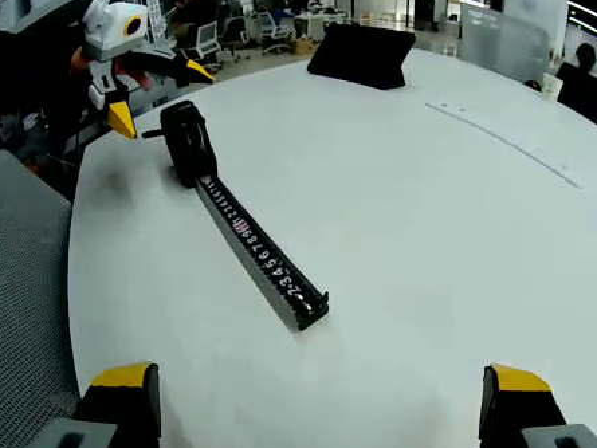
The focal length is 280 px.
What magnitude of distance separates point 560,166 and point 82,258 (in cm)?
60.1

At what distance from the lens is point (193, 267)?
216 mm

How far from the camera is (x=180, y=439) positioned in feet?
0.405

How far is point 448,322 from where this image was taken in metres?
0.159

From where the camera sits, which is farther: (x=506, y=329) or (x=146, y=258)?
(x=146, y=258)

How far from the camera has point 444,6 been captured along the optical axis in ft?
12.028

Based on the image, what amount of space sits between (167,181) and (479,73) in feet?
2.474

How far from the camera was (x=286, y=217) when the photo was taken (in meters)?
0.242

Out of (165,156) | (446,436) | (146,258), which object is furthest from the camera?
(165,156)

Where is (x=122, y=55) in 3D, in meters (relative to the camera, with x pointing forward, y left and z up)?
(0.273, 0.236, 0.219)

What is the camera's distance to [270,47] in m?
3.907

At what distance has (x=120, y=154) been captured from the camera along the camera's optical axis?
16.29 inches

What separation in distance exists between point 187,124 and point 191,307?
0.202m

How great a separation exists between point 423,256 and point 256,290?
12.5 centimetres

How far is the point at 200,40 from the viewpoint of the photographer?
3.198m

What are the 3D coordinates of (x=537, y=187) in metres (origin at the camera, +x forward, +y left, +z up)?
(0.238, -0.271, 0.044)

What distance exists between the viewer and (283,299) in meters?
0.182

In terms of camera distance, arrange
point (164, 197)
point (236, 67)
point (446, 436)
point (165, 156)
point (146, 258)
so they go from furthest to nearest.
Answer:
point (236, 67) > point (165, 156) > point (164, 197) > point (146, 258) > point (446, 436)

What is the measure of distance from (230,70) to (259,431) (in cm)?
402.6

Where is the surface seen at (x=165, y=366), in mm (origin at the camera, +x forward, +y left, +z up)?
(159, 91, -95)

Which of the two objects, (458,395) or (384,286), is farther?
(384,286)

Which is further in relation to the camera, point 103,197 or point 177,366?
point 103,197

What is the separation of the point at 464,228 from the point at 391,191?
0.077 m
